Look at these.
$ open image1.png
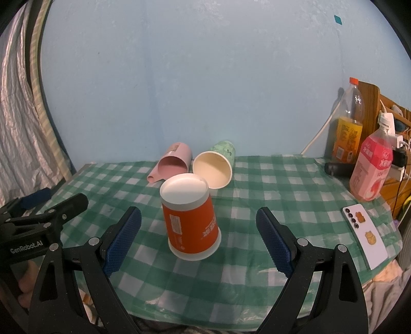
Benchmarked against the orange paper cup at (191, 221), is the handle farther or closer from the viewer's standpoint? farther
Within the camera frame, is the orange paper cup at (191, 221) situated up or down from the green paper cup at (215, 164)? down
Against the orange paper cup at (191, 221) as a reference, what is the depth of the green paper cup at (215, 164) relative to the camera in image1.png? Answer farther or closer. farther
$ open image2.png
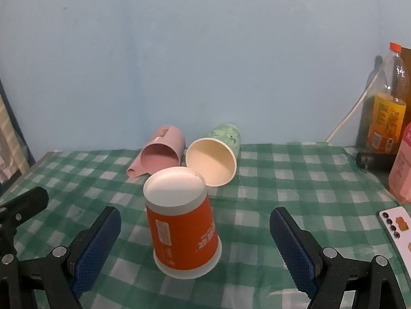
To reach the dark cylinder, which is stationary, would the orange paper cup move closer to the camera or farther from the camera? farther
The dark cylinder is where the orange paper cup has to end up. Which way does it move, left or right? right
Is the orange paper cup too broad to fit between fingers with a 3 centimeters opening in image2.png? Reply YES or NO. YES.
